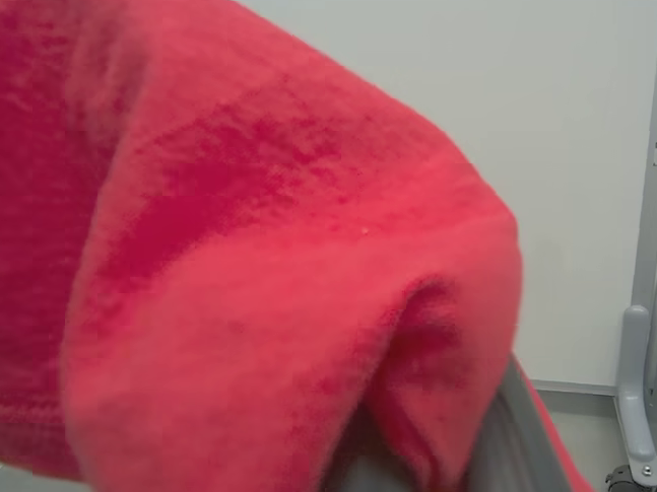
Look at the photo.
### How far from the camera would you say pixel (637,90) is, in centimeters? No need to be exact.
Pixel (637,90) sits about 64 cm away.

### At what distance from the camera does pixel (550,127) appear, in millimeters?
I'd estimate 704 mm.

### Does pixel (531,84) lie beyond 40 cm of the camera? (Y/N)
Y

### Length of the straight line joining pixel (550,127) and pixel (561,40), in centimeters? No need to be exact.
My estimate is 12 cm.

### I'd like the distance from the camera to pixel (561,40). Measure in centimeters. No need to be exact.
66 cm.

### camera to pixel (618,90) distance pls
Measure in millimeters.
Depth: 651 mm.

